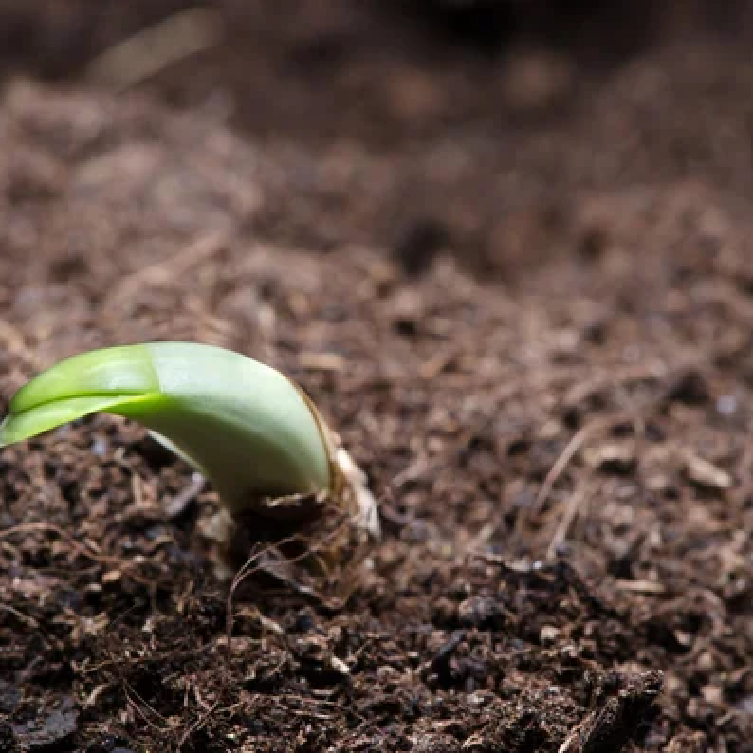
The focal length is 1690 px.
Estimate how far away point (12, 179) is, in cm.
24.1
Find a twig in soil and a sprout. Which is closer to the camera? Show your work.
Twig in soil: at (156, 50), depth ≈ 29.3 cm
Sprout: at (211, 425), depth ≈ 16.8 cm
Compare the depths: 16.8 < 29.3
Closer to the camera: sprout
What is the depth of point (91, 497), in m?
0.188
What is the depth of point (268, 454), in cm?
17.2
